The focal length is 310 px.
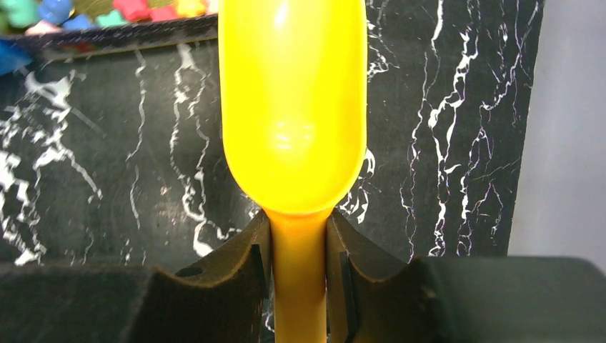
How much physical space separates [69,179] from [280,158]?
0.209 m

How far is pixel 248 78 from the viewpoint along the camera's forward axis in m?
0.134

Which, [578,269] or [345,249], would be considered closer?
[578,269]

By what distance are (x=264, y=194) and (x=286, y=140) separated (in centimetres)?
2.9

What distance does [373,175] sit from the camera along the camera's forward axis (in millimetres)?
328

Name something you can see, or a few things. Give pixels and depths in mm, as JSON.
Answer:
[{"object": "yellow scoop", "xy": [293, 107], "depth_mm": 142}]

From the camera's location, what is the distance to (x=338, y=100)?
5.45 inches

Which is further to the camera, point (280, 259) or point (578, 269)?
point (280, 259)

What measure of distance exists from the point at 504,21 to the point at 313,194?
1.204ft

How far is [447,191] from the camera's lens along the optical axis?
14.19 inches

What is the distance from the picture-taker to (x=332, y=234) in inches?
4.38

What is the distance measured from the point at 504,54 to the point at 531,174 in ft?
0.516

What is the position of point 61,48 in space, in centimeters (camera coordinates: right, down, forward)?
(-16.3, -8.5, 20.7)

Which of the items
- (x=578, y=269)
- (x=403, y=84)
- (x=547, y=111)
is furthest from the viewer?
(x=547, y=111)

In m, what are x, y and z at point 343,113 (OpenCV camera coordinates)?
(0.018, -0.027, 0.137)

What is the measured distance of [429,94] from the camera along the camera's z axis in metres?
0.334

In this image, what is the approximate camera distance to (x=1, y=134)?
229 millimetres

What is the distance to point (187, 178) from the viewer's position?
0.273 meters
